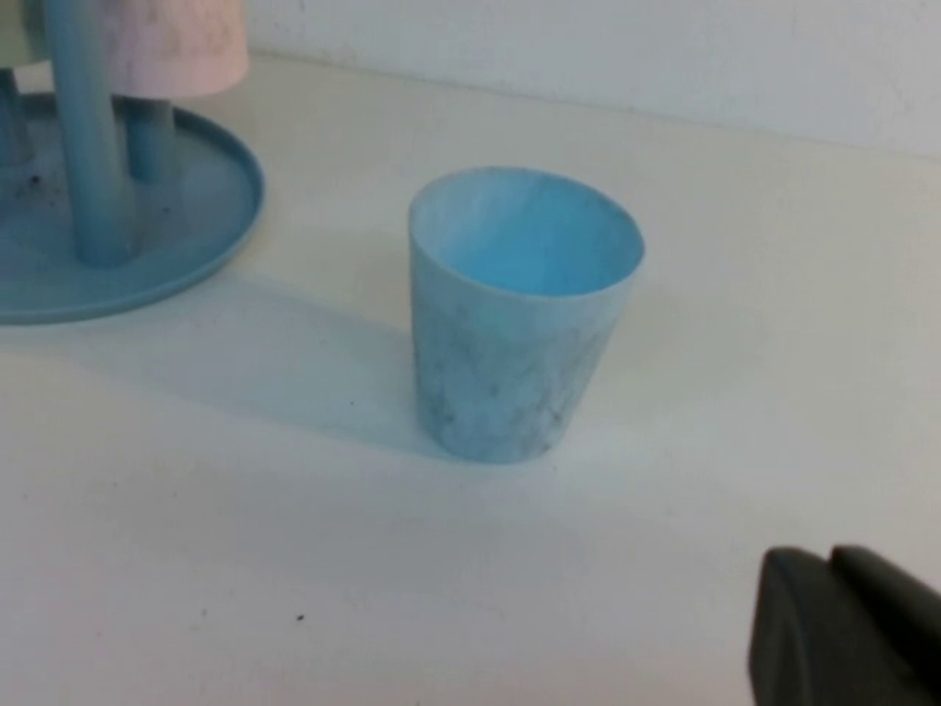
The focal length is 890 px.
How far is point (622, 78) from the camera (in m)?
0.558
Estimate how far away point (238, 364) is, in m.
0.354
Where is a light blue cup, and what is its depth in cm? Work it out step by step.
Position in the image: (527, 256)
Edge pixels: (527, 169), (527, 458)
Apparent size = 458 − 169 = 289 px
True size ≈ 10.7 cm
Distance from the camera = focal length × true size ÷ apparent size = 890 × 10.7 ÷ 289 = 33.0 cm
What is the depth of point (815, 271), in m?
0.460
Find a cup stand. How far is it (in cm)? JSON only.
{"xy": [99, 224], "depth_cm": 37.6}
